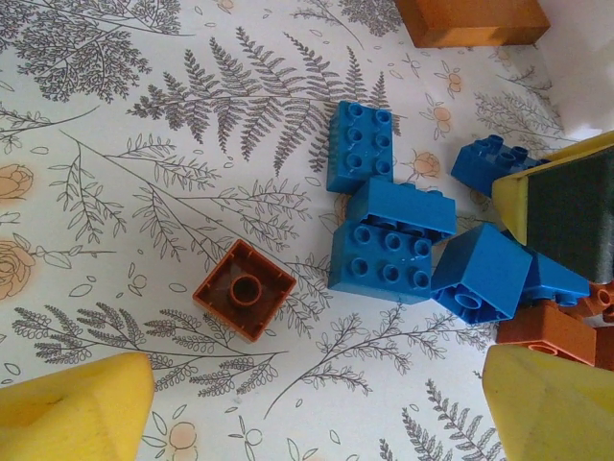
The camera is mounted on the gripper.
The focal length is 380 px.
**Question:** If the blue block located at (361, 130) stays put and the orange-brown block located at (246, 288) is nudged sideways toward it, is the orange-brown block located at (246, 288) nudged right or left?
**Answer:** Right

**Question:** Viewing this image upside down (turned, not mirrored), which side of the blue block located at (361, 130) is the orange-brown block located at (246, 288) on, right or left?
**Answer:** Right

